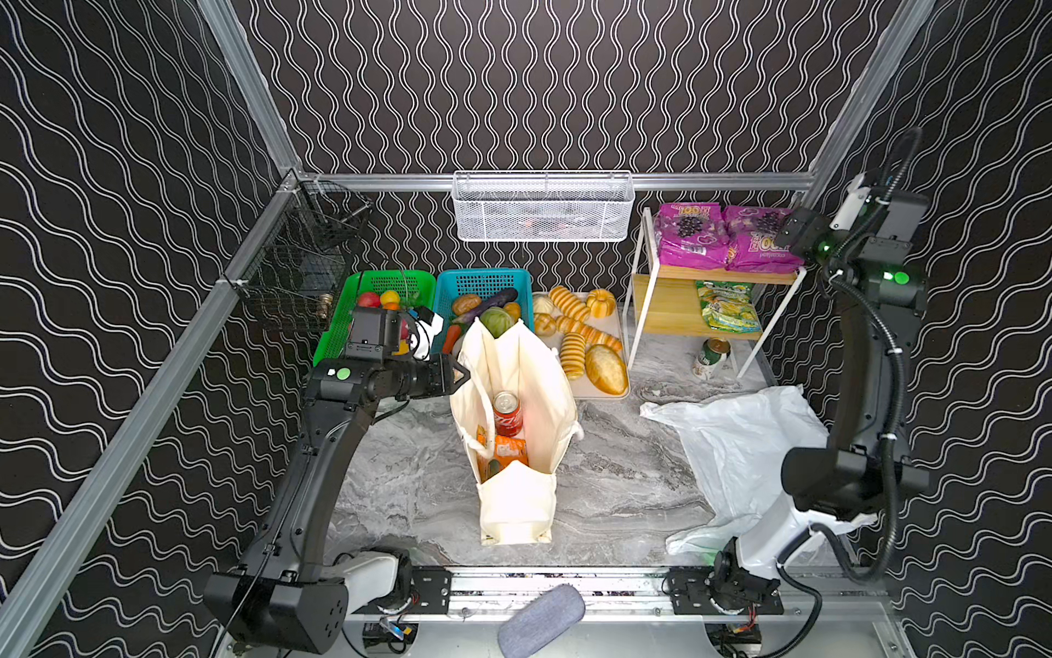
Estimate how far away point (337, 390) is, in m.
0.476
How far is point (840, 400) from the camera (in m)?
0.497
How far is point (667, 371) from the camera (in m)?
1.085
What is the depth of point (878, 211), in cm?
50.4
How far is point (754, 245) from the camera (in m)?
0.780
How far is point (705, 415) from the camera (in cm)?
95.8
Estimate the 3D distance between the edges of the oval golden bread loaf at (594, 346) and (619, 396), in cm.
14.1
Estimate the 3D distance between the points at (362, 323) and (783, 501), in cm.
61.6
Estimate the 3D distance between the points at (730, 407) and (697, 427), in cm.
9.7
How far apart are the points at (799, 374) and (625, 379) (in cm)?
42.9
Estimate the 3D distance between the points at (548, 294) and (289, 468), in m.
0.889
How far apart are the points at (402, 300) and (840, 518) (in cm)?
109.1
